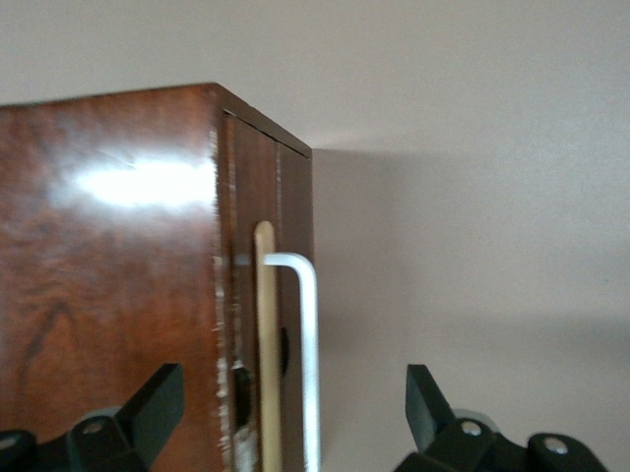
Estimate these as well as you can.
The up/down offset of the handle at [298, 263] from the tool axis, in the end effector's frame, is 0.041 meters up.
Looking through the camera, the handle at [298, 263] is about 0.238 meters away.
